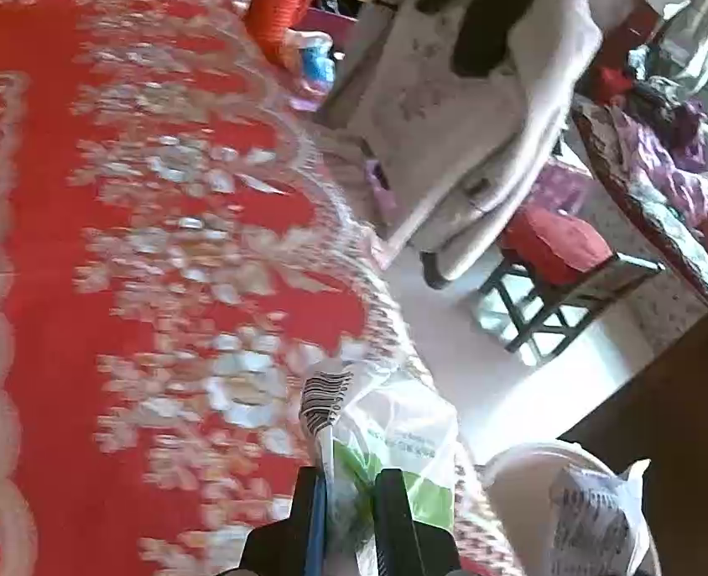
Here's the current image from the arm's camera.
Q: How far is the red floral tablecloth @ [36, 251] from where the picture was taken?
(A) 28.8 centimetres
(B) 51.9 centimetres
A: (A) 28.8 centimetres
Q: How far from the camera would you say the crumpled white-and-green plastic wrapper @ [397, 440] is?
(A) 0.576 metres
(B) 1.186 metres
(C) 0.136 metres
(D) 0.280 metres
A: (C) 0.136 metres
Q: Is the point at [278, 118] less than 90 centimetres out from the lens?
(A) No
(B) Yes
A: (B) Yes
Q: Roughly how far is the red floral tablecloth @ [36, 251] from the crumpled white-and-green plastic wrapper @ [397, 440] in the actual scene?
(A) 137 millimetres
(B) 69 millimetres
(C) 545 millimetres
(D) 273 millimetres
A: (D) 273 millimetres
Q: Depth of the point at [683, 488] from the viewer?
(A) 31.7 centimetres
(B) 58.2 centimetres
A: (B) 58.2 centimetres
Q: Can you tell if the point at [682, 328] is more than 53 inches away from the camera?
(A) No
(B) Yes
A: (B) Yes
